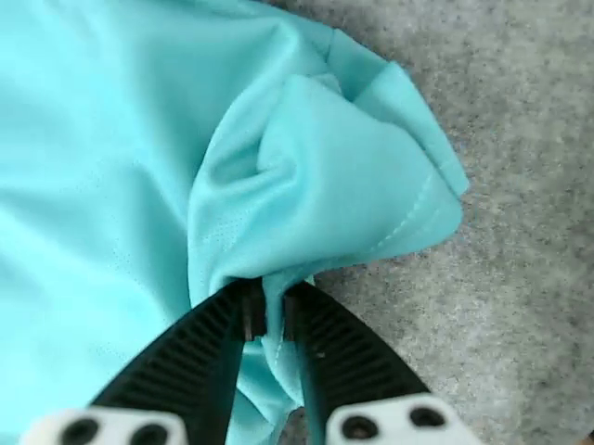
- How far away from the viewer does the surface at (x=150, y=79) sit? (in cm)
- 13.4 cm
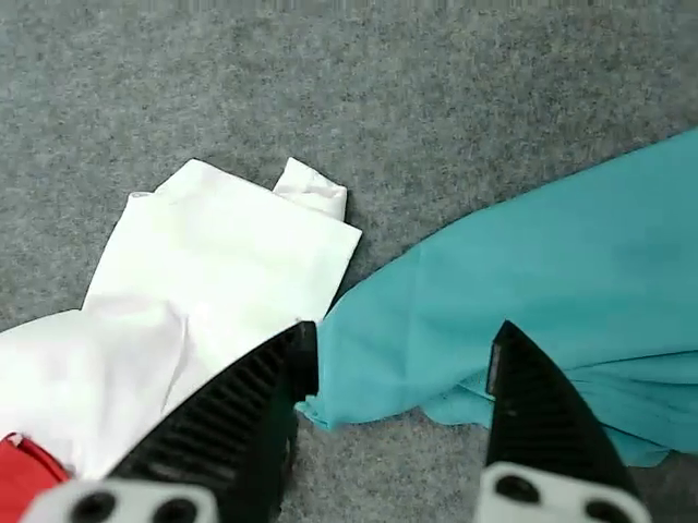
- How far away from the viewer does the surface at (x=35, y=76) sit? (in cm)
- 31.1 cm
